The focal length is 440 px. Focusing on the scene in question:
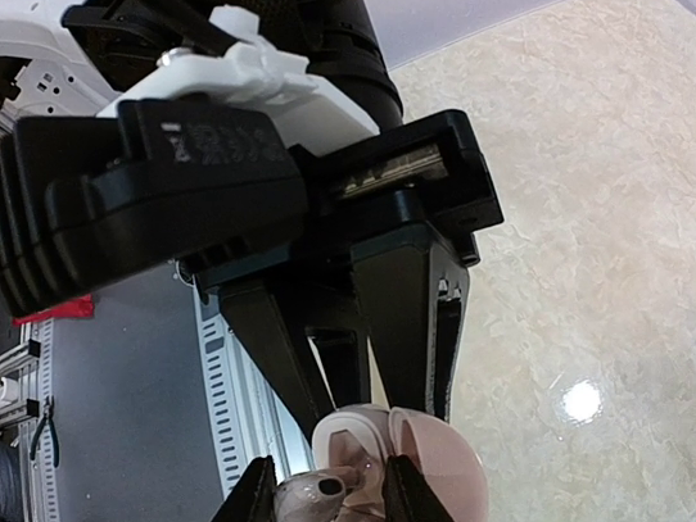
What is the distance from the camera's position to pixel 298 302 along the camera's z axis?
0.129m

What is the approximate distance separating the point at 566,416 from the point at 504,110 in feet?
1.166

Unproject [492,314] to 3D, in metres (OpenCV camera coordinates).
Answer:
(0.140, 0.052, 0.408)

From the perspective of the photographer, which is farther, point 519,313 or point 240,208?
point 519,313

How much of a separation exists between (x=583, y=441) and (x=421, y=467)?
0.322 m

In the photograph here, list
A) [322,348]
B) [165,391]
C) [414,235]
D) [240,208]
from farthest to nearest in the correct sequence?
[165,391]
[322,348]
[414,235]
[240,208]

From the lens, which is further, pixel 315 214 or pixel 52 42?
pixel 52 42

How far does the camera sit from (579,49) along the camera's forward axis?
1.605 ft

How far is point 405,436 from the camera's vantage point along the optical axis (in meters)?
0.098

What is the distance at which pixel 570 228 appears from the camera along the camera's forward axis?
41.0 cm

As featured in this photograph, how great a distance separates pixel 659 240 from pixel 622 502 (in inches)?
9.96

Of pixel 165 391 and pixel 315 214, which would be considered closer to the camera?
pixel 315 214

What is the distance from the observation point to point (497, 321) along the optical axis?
0.403 meters

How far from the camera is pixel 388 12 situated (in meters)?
0.542

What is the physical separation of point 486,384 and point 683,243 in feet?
0.825

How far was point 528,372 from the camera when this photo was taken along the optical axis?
1.225ft

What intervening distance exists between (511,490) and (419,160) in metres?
0.345

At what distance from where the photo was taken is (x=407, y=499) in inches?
2.90

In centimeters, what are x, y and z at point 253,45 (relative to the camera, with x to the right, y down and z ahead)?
(-1.7, -3.9, 7.2)

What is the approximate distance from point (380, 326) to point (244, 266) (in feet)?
0.138

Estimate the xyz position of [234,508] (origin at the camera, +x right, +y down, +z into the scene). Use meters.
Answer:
(-0.020, 0.045, 0.070)

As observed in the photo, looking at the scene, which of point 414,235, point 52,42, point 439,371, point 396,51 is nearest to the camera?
point 414,235

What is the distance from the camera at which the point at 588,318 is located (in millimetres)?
371
